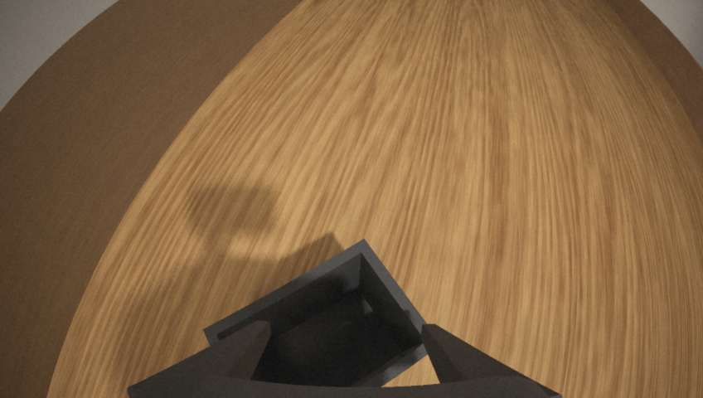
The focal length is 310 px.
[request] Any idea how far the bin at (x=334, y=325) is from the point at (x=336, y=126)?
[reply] 209mm
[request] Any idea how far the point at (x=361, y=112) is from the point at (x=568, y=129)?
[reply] 282mm
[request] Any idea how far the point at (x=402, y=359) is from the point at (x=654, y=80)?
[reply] 864mm
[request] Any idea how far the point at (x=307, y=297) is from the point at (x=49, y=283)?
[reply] 1705mm
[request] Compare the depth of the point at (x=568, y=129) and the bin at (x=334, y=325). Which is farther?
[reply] The point at (x=568, y=129)
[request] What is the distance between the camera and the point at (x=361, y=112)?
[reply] 349mm
